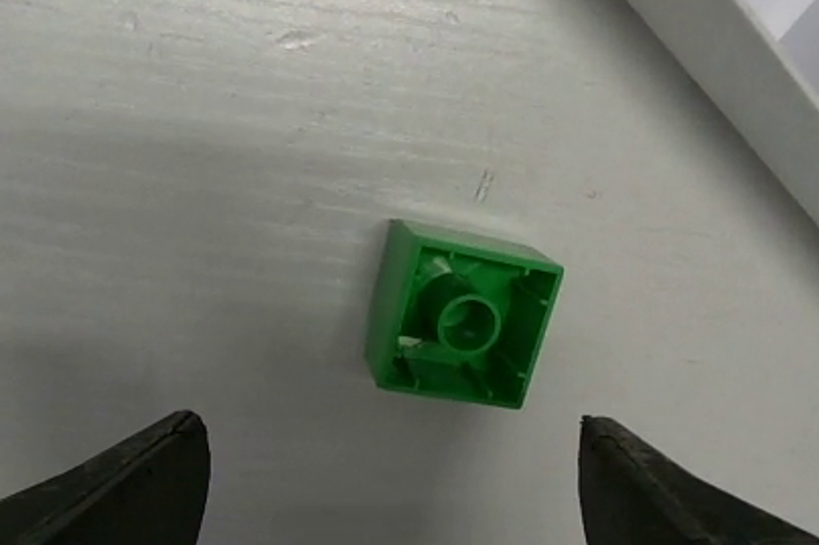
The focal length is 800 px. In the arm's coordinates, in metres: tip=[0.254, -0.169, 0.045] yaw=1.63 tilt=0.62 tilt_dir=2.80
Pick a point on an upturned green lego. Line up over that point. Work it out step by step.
Upturned green lego: at (465, 313)
Where the gripper would land: (355, 371)
Offset right in the picture ≈ 0.020 m
Offset up in the picture ≈ 0.018 m
Picture right, in the arm's axes = (cos(yaw), sin(yaw)) = (cos(1.63), sin(1.63)) = (-0.059, 0.998)
Picture up, in the arm's axes = (-sin(yaw), cos(yaw)) = (-0.998, -0.059)
Move = offset right × picture right + offset up × picture up = 0.020 × (-0.059, 0.998) + 0.018 × (-0.998, -0.059) = (-0.019, 0.019) m
New position = tip + move = (0.254, -0.169) + (-0.019, 0.019) = (0.235, -0.150) m
Length of the move = √((-0.019)² + 0.019²) = 0.027 m
Already lined up (within 0.02 m)? 0.027 ≥ 0.02, so no
